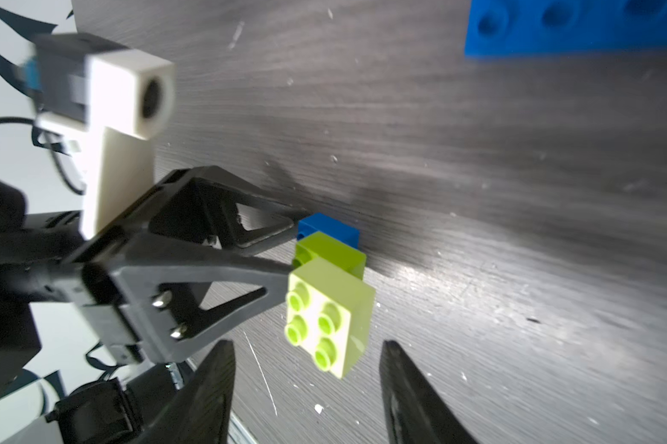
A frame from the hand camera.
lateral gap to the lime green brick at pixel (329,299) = right: 5 millimeters
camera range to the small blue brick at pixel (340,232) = 163 millimeters
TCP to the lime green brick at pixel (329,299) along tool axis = 22 millimeters
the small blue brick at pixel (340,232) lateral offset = right: 13 millimeters
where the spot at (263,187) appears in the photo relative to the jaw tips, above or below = above
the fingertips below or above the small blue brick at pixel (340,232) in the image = below
